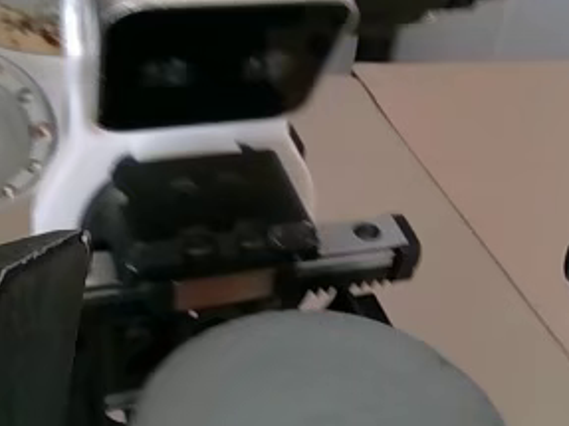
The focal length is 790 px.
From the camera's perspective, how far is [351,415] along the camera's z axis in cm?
10.4

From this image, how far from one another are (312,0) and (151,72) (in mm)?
29

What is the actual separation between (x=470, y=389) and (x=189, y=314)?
2.30 inches

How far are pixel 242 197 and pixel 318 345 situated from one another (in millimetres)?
46

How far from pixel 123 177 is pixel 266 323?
5.2 centimetres

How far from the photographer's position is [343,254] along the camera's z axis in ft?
0.523

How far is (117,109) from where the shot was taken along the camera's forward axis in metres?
0.138

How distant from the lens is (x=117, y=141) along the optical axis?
0.155m

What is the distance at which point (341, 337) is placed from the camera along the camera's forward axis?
11.5 centimetres

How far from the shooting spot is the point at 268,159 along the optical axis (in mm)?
160

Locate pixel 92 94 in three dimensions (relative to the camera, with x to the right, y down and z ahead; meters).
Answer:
(-0.034, -0.021, 0.138)

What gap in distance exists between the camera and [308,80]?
0.144m

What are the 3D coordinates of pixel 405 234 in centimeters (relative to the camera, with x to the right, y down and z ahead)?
(2.6, 0.5, 16.7)

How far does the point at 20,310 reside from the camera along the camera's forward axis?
0.258ft

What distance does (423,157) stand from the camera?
59.0cm

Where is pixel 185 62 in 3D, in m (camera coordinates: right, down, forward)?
(-0.016, -0.025, 0.129)
